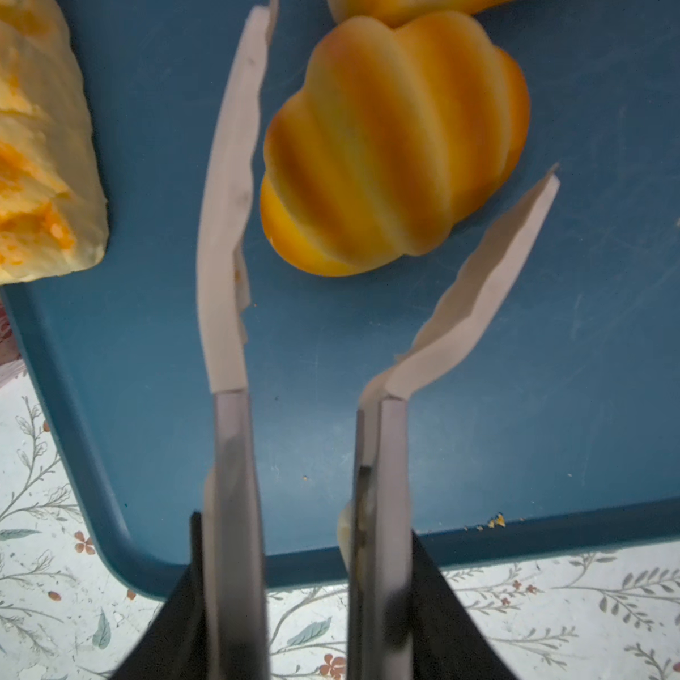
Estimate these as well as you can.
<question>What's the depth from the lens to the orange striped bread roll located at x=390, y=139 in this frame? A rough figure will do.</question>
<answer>The camera is 4 inches from the orange striped bread roll located at x=390, y=139.</answer>
